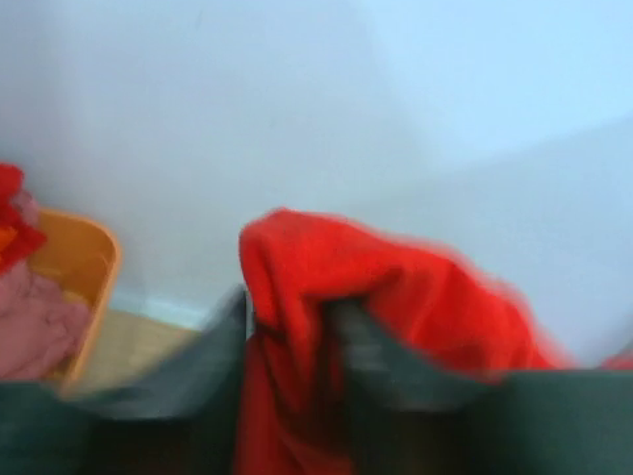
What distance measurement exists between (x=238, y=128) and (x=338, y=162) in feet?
0.462

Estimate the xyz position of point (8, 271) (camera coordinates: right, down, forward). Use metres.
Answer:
(-0.421, 0.047, 0.694)

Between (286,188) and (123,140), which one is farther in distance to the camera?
(286,188)

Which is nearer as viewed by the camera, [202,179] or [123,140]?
[123,140]

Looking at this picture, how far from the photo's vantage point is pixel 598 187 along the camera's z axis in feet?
2.453

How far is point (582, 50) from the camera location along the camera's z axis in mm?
610

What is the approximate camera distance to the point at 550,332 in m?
0.962

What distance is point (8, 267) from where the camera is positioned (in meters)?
0.692

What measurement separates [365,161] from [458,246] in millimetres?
224

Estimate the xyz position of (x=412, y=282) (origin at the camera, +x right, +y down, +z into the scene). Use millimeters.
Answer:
(24, 11, 128)

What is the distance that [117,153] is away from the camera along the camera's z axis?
673mm

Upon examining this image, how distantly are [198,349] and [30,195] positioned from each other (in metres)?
0.697

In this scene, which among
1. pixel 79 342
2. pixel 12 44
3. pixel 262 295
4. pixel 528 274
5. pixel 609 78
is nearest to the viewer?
pixel 262 295

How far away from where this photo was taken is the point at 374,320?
0.383ft

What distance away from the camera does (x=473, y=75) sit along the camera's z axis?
24.64 inches

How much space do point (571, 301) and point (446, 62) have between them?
527mm

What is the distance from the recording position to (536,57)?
61.3 cm

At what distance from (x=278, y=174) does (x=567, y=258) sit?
0.494 meters

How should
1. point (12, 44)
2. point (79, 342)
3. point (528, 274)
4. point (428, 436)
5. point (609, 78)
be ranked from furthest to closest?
1. point (528, 274)
2. point (79, 342)
3. point (609, 78)
4. point (12, 44)
5. point (428, 436)

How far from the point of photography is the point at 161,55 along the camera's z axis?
592 mm

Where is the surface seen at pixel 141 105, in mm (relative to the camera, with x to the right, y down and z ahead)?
(-216, -162, 632)

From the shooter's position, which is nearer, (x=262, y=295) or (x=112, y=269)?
(x=262, y=295)

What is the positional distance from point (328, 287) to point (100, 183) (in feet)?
2.156
